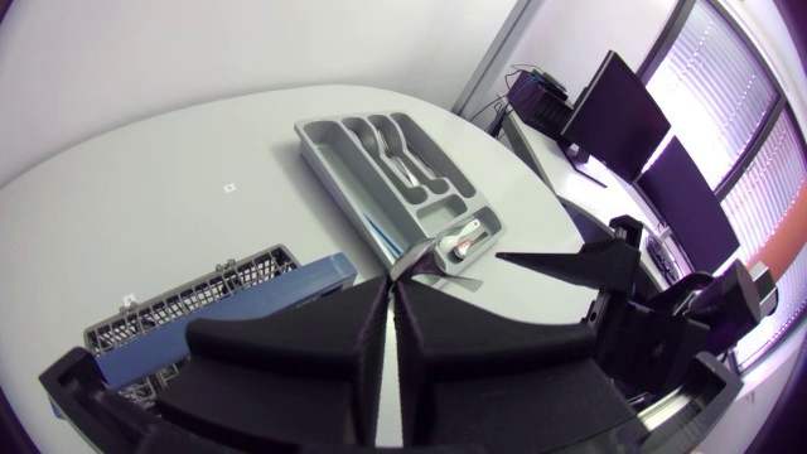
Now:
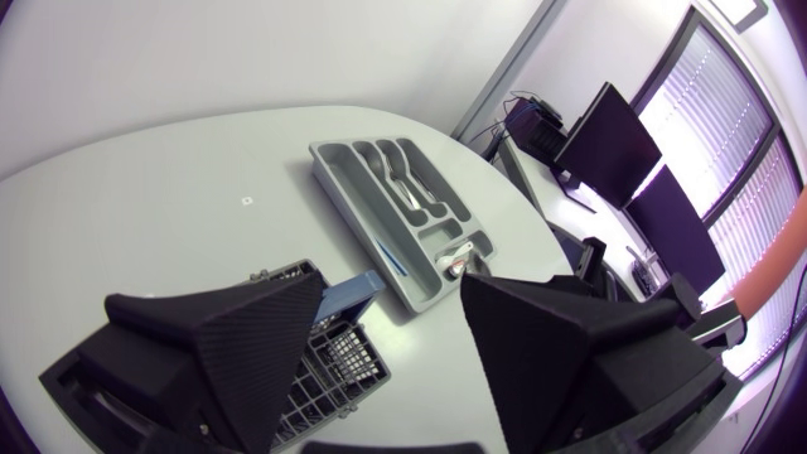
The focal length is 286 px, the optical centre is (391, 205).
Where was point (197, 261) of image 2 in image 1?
[176, 255]
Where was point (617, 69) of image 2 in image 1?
[618, 39]
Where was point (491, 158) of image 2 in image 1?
[496, 133]
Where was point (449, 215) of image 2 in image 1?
[451, 190]
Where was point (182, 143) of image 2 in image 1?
[164, 135]
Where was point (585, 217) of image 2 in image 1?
[596, 192]
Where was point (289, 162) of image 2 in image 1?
[276, 144]
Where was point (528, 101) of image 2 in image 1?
[531, 74]
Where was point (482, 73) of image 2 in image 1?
[480, 47]
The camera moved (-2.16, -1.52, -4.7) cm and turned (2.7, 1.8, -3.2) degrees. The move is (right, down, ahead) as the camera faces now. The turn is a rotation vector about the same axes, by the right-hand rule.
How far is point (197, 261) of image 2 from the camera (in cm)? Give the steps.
In image 1: (176, 255)
Lens distortion: too large to triangulate
Estimated depth ~ 32.7 cm
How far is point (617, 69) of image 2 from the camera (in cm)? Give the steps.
In image 1: (618, 39)
Lens distortion: too large to triangulate
Estimated depth ~ 131.8 cm
